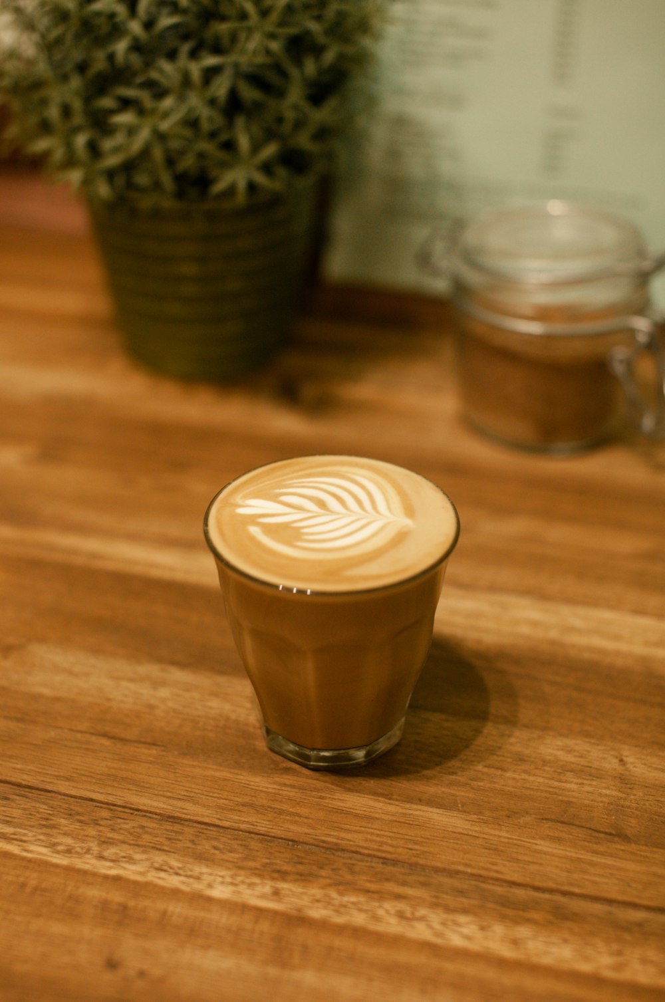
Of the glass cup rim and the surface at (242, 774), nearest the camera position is the glass cup rim.
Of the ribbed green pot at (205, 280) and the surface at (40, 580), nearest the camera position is the surface at (40, 580).
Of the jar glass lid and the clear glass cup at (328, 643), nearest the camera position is the clear glass cup.
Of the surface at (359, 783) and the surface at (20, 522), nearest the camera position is the surface at (359, 783).
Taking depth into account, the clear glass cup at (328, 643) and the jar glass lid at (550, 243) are 32 cm apart.
